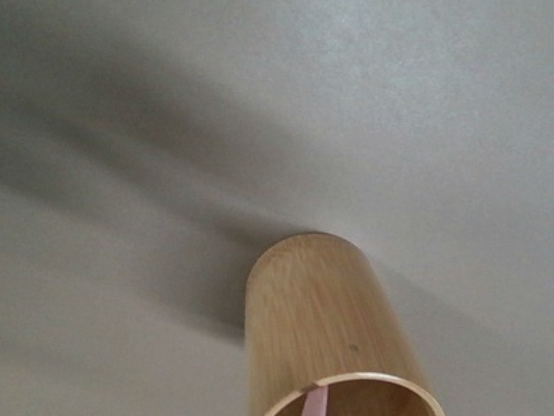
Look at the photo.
- lens-to-surface at (300, 186) distance: 298mm
- depth at the surface at (532, 124): 289mm
- Euclidean distance the surface at (386, 350) to the surface at (319, 303): 41mm
- the surface at (286, 257) observed depth: 288mm
